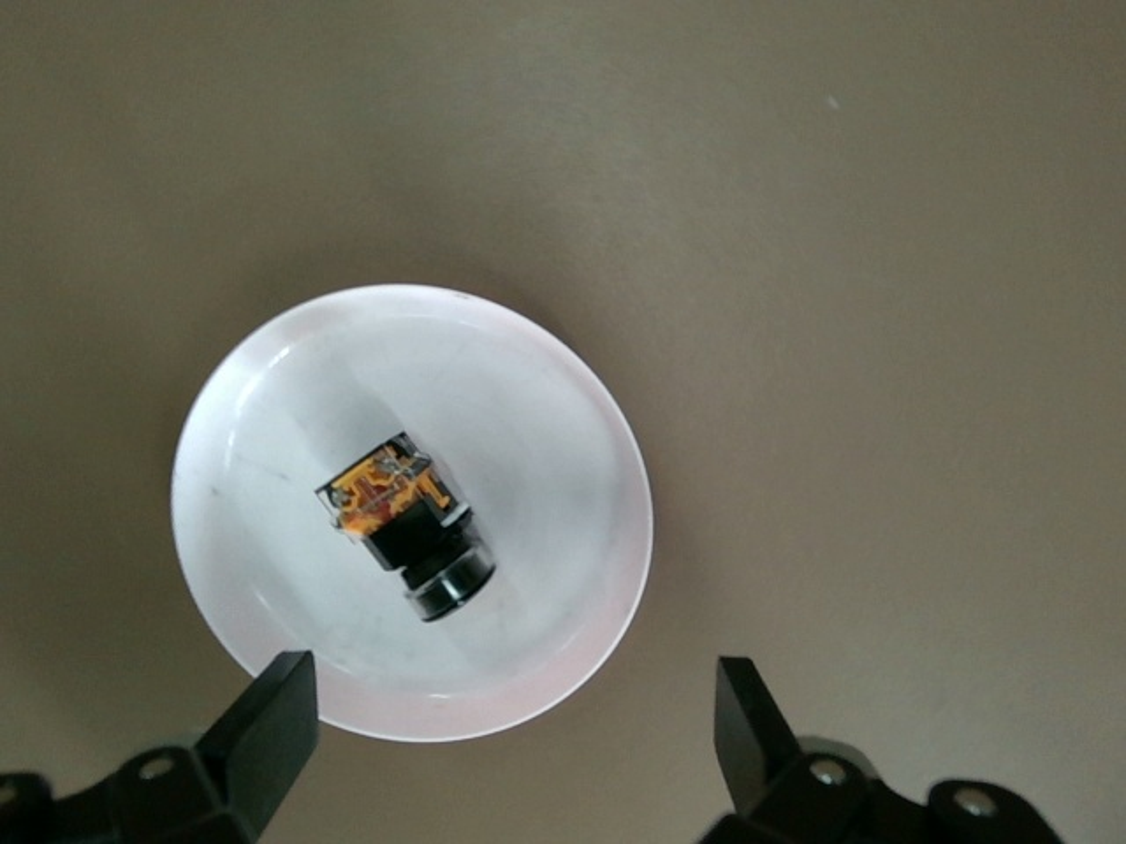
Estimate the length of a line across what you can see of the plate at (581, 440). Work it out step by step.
Actual size ≈ 18.6 cm
Opposite edges: (208, 381), (618, 642)
Apparent size = √((618 - 208)² + (642 - 381)²) = 486 px
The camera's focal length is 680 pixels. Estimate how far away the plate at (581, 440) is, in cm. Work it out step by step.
Distance from the camera = focal length · actual size / apparent size = 680 · 18.6 / 486 = 26.0 cm
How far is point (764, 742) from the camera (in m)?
0.115
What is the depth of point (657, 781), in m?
0.304
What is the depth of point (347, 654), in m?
0.289
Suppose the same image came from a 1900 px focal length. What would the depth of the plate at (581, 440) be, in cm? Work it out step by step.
Distance from the camera = focal length · actual size / apparent size = 1900 · 18.6 / 486 = 72.7 cm
